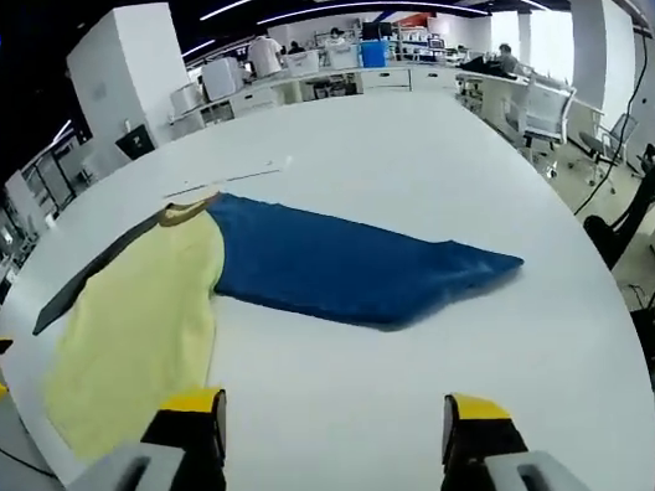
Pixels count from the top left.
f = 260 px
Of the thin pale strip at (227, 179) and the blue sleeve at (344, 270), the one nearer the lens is the blue sleeve.
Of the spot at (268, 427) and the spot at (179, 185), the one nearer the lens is the spot at (268, 427).
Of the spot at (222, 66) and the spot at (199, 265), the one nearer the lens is the spot at (199, 265).
